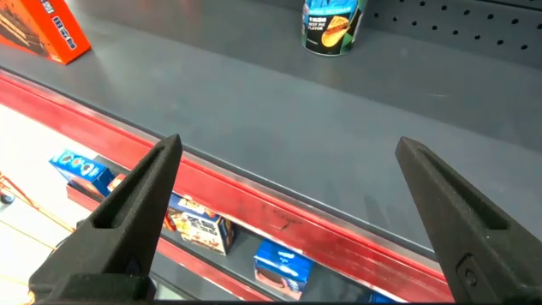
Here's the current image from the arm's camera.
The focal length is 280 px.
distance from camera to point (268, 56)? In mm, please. About 368 mm from the camera.
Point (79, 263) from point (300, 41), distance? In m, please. Roughly 0.382 m in a straight line.
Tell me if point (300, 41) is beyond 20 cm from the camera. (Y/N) Y
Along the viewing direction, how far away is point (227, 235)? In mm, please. That's 506 mm.
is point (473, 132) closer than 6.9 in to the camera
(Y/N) N
